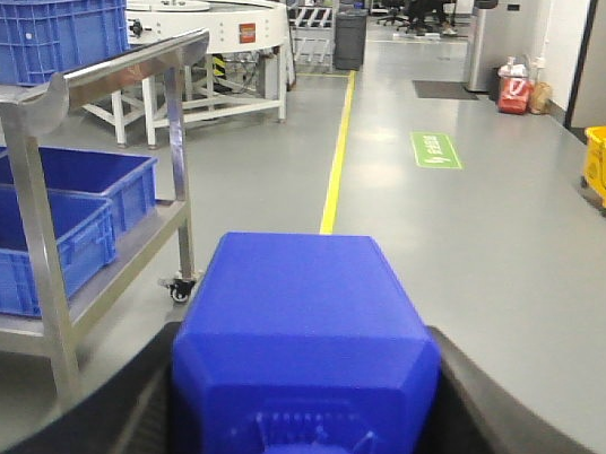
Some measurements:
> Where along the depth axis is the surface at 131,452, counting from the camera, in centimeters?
The camera is 7.6 cm from the surface at 131,452.
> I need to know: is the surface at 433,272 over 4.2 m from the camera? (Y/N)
N
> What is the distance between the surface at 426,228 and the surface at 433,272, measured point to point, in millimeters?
Straight line: 405 mm.
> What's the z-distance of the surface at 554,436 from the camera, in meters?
The camera is 0.080 m from the surface at 554,436.
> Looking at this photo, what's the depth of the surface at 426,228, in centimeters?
260.4 cm from the camera.
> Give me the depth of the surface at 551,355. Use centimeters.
181.3 cm from the camera.
